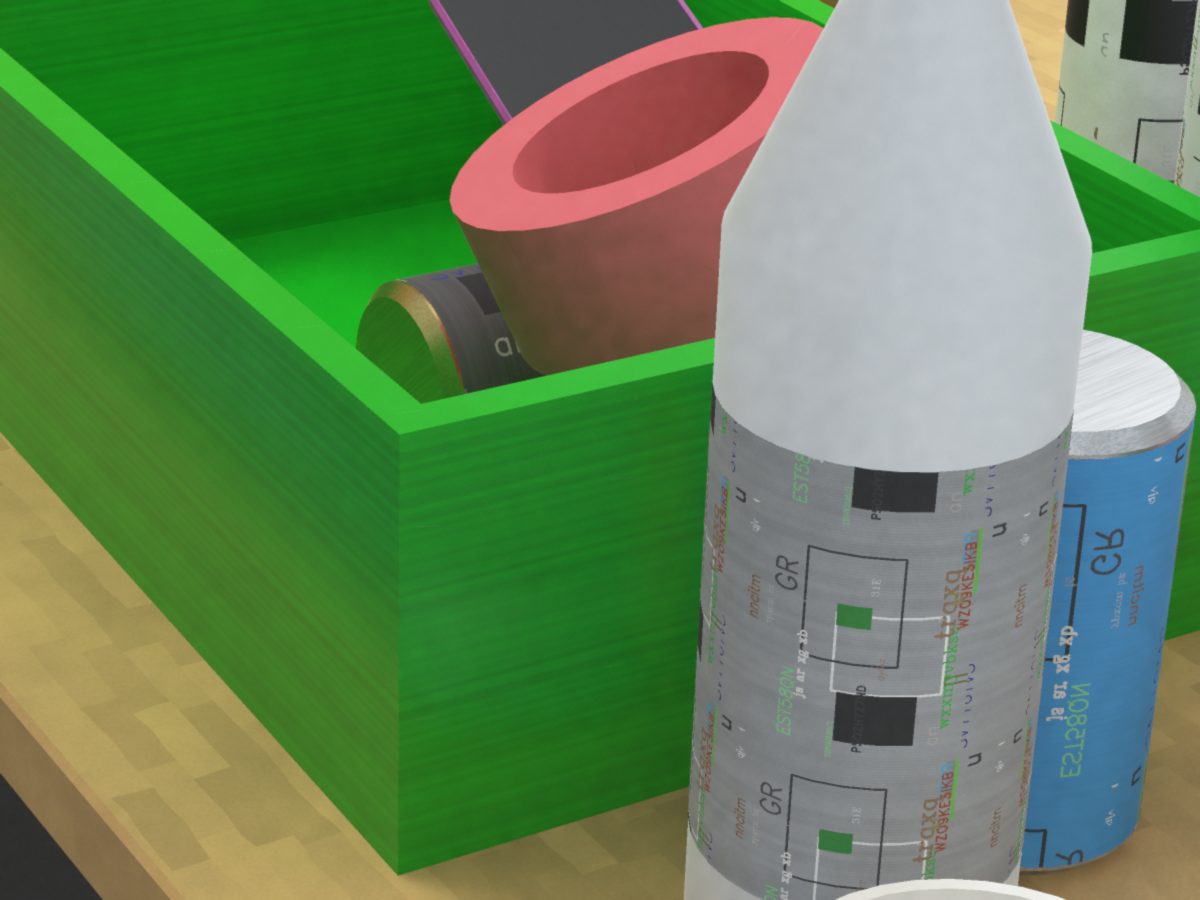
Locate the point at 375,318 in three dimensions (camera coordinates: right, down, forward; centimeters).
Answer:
(-6.6, -3.9, 88.7)

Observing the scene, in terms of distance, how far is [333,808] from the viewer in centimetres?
75.3

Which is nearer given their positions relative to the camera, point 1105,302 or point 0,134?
point 1105,302

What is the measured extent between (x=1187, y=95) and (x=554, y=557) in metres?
0.341

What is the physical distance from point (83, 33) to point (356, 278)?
12.4 cm

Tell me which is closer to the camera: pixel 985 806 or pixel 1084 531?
pixel 985 806

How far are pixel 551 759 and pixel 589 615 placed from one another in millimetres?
40

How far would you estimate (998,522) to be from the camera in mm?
612

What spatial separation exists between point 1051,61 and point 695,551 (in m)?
0.594

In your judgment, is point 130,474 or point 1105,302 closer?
point 1105,302

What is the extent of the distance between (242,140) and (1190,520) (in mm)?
386

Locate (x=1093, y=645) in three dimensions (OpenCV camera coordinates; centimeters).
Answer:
(11.6, 4.6, 70.5)

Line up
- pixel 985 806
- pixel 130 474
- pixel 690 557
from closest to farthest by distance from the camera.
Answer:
pixel 985 806 → pixel 690 557 → pixel 130 474

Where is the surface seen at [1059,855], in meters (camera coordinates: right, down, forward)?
(0.112, 0.099, 0.731)

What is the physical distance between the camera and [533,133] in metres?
0.845

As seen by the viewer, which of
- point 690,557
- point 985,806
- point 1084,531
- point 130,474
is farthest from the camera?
point 130,474

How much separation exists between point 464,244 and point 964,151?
0.500 m

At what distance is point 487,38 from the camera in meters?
0.952

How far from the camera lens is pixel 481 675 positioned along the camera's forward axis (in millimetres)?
716

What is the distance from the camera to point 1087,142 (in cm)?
85.2

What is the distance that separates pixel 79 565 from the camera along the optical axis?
85.9 centimetres

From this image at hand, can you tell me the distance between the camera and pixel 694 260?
30.61 inches

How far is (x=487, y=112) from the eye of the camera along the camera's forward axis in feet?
3.604
